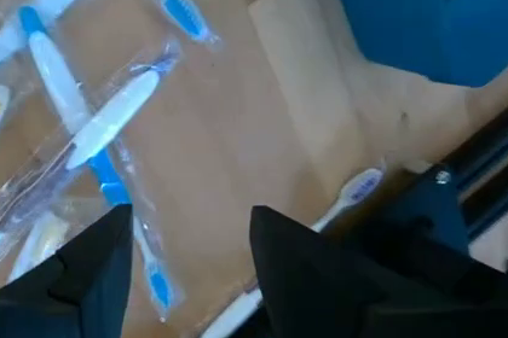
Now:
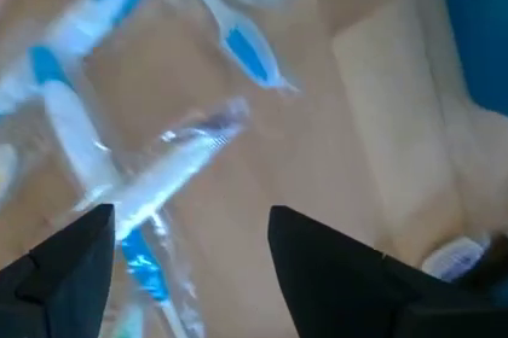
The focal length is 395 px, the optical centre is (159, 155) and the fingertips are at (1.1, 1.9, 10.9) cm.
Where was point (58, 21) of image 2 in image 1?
out of view
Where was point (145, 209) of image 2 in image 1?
[110, 129]
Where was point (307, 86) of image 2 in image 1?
[231, 40]
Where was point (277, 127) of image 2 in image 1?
[209, 70]
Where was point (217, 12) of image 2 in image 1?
out of view
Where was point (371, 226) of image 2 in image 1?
[294, 158]
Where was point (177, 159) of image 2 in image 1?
[132, 92]
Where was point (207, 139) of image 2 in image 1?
[154, 76]
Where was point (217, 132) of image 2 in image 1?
[161, 70]
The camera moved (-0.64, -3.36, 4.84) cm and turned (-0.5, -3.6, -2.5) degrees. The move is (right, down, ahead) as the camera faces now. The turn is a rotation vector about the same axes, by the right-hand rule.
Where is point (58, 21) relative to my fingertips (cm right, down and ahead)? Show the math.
In image 1: out of view, so can't triangulate
Depth by eye ≈ 12.6 cm
Right of the camera = (x − centre x) × depth / focal length = (58 − 159) × 12.6 / 395 = -3.2 cm
Down from the camera = (y − centre y) × depth / focal length = (21 − 155) × 12.6 / 395 = -4.3 cm
From the fingertips = (right, down, depth) − fingertips = (-3.2, -4.3, 12.6) − (1.1, 1.9, 10.9) = (-4.3, -6.2, 1.7) cm
Between the fingers? no
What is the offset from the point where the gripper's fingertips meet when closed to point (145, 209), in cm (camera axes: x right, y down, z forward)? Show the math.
In image 1: (110, 129)
Lens distortion: small
With the camera's turn undone = (110, 129) rotated by (0.5, 3.6, 2.5) degrees = (136, 124)
Parallax in y = 124 − 209 = -85 px
Pixels from centre = 124 − 155 = -31 px
Depth = (focal length × move down − pixels from centre × move ahead) / parallax = (395 × (-3.36) − (-31) × 4.84) / (-85) = (-1327.2 − (-150.04)) / (-85) = -1177.16 / (-85) = 13.8 cm
Right of the camera = (x − centre x) × depth / focal length = (145 − 159) × 13.8 / 395 = -0.5 cm
Down from the camera = (y − centre y) × depth / focal length = (209 − 155) × 13.8 / 395 = 1.9 cm
From the fingertips = (right, down, depth) − fingertips = (-0.5, 1.9, 13.8) − (1.1, 1.9, 10.9) = (-1.6, 0.0, 2.9) cm
Between the fingers? no
